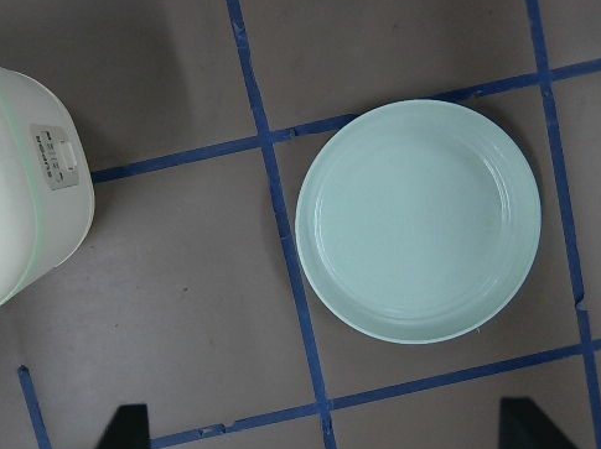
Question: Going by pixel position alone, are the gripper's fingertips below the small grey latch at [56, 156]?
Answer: yes

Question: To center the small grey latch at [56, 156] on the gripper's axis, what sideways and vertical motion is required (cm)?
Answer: left 16.1 centimetres / up 6.5 centimetres

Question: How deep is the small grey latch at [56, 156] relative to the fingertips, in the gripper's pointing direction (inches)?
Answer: 9.2 inches

